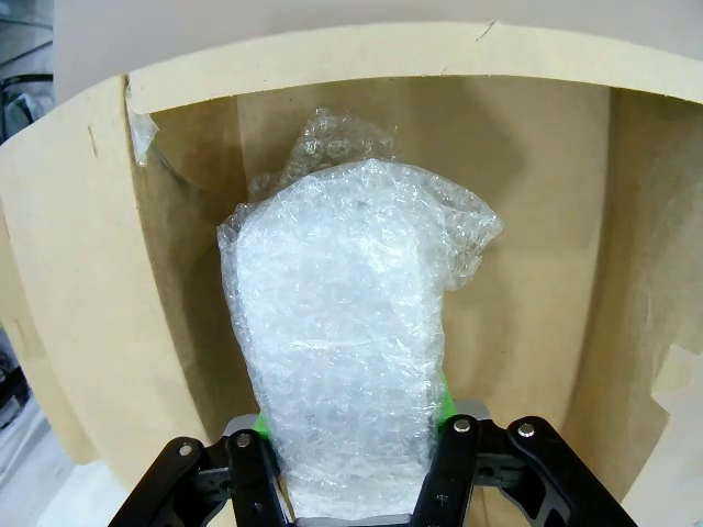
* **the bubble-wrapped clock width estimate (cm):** 5.8
